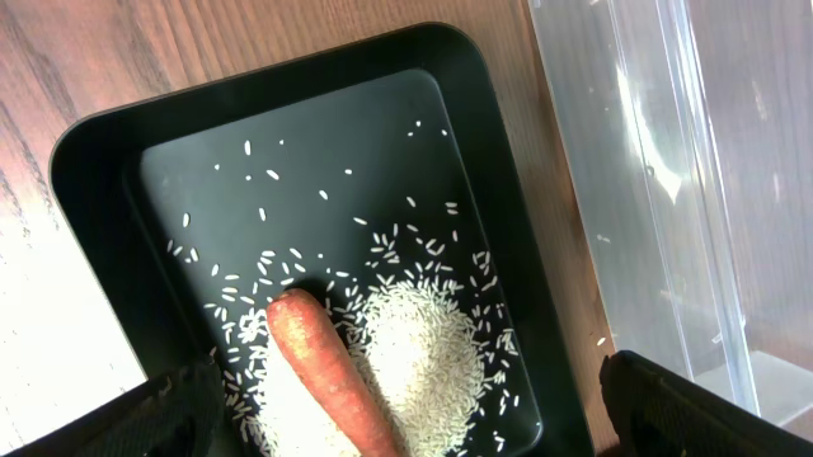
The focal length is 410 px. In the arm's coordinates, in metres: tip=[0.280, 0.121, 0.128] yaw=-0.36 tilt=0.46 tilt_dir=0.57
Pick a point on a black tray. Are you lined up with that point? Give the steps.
Black tray: at (325, 109)
Going straight down, the gripper lands at: (338, 268)
Gap right in the picture ≈ -0.006 m
Gap up in the picture ≈ 0.084 m
Picture right, in the arm's axes = (cos(yaw), sin(yaw)) = (cos(-0.36), sin(-0.36)) = (0.936, -0.352)
Picture up, in the arm's axes = (-sin(yaw), cos(yaw)) = (0.352, 0.936)
Move = gap right × picture right + gap up × picture up = -0.006 × (0.936, -0.352) + 0.084 × (0.352, 0.936) = (0.024, 0.081) m
Goal = tip + move = (0.280, 0.121) + (0.024, 0.081) = (0.304, 0.202) m
Distance to move = √(0.024² + 0.081²) = 0.084 m
Lined up (within 0.02 m)? 0.084 ≥ 0.02, so no
